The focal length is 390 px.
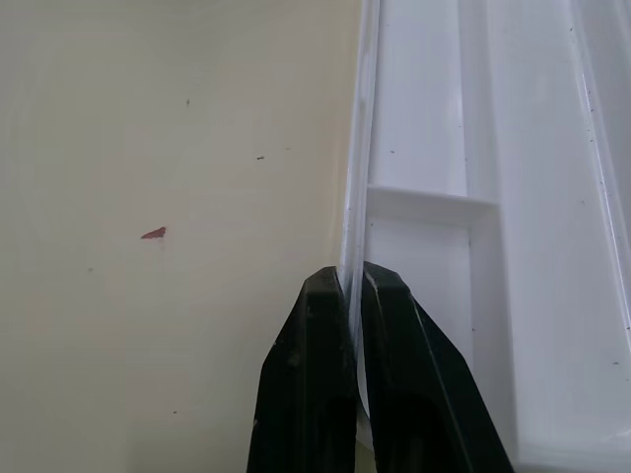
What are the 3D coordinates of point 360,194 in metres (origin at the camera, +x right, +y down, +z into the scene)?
(0.014, -0.012, 0.110)

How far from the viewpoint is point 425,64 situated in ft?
0.425

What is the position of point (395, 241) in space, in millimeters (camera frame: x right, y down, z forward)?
(23, 1, 106)

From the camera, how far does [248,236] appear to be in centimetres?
11.2

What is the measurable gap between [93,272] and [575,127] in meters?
0.154

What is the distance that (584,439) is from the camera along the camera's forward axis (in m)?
0.091

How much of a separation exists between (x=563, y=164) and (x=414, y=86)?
0.171 ft

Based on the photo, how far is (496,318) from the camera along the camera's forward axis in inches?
3.95

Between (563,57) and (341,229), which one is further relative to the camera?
(563,57)

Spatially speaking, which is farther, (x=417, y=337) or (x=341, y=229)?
(x=341, y=229)

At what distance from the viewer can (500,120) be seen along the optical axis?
0.123m

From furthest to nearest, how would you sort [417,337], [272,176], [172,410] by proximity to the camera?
1. [272,176]
2. [172,410]
3. [417,337]

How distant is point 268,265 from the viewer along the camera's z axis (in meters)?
0.108

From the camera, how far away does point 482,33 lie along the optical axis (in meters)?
0.136

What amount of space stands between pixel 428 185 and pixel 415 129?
0.064 feet

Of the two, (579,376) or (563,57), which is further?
(563,57)

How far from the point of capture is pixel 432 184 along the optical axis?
0.112m

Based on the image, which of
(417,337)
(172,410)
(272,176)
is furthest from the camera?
(272,176)

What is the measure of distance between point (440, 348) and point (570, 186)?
0.082m

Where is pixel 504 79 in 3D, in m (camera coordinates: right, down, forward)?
(0.065, -0.053, 0.129)

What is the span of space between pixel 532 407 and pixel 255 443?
71mm

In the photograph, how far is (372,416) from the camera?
0.071 meters

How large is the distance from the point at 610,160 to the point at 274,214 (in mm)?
106
